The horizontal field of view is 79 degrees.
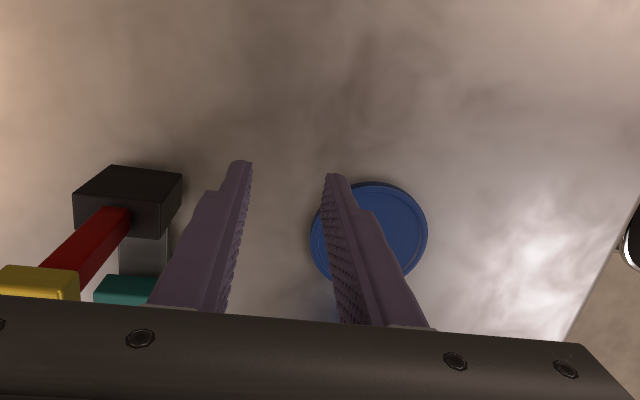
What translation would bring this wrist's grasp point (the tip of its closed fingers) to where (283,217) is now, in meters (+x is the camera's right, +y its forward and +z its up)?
(-0.011, 0.092, -0.020)

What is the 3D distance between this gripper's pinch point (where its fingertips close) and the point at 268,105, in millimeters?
84

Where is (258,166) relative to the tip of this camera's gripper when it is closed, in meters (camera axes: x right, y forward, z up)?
(-0.027, 0.074, 0.018)

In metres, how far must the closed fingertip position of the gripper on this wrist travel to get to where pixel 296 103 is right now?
0.083

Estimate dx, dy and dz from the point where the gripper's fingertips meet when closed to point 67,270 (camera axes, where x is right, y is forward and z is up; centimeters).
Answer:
(-8.5, -5.0, -3.5)

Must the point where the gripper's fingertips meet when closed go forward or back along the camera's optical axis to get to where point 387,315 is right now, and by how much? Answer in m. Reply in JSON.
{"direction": "back", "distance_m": 0.106}

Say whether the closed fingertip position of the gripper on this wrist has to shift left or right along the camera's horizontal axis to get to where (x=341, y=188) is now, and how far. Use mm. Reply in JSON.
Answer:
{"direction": "right", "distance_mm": 28}

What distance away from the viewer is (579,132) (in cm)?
29.1

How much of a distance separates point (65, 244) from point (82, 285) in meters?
0.023

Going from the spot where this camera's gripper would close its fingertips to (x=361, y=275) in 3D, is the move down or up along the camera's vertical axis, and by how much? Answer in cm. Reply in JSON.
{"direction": "down", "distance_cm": 3.0}

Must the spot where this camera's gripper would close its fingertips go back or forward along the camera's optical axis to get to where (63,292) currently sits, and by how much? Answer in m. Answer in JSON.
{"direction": "back", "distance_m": 0.059}

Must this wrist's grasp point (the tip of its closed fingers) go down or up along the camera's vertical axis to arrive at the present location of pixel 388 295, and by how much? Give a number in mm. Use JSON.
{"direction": "down", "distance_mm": 34}

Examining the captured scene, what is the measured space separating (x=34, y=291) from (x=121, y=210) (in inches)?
3.26

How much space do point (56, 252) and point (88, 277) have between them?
1.8 centimetres

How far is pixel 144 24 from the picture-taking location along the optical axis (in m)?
0.239

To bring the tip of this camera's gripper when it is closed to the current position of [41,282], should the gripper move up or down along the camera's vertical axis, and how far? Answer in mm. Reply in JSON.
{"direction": "down", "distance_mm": 38}

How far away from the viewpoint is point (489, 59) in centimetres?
26.4

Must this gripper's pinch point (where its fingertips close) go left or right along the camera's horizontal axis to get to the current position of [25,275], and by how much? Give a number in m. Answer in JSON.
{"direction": "left", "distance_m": 0.097}

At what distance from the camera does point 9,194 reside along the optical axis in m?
0.275

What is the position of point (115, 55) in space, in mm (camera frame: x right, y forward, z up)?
(-130, 245, 92)
